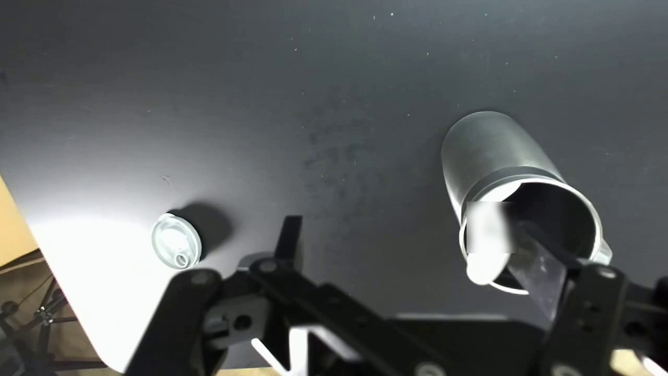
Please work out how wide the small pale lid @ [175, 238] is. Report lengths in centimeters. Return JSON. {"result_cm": 9.0}
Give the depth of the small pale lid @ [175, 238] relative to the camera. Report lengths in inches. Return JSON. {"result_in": 23.6}
